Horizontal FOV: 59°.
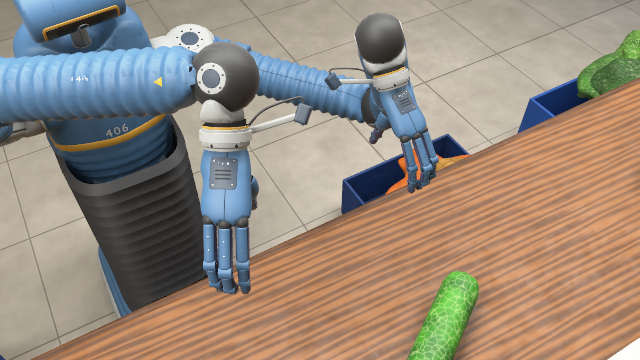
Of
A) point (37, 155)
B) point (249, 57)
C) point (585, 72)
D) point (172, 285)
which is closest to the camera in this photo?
point (249, 57)

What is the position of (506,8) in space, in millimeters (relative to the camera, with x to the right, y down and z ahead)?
(1177, -1082, 3569)

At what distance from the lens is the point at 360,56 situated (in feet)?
3.335

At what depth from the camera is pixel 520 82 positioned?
121.37 inches

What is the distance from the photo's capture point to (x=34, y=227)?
2435mm

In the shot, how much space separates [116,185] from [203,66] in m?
0.867

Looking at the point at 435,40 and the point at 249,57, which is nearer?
the point at 249,57

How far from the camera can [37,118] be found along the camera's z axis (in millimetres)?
746

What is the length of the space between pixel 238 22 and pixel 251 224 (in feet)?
5.111

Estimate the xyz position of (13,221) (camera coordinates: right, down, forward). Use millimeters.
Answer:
(-1331, 180, 2456)

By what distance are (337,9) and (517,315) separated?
2729 mm

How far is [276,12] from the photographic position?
139.37 inches

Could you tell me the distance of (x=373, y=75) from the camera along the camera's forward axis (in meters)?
1.009

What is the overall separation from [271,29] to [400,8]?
834 mm

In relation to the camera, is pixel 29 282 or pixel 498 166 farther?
pixel 29 282

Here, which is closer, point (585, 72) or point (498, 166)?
point (498, 166)

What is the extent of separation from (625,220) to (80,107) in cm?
126.8

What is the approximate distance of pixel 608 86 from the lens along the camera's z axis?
89.53 inches

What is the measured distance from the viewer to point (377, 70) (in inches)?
38.56

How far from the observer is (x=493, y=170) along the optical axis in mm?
1503

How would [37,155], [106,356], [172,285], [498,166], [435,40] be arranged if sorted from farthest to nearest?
[435,40] → [37,155] → [172,285] → [498,166] → [106,356]

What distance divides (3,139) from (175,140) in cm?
47.5

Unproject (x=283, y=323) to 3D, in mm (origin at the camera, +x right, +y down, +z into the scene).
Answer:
(-78, 307, 1210)
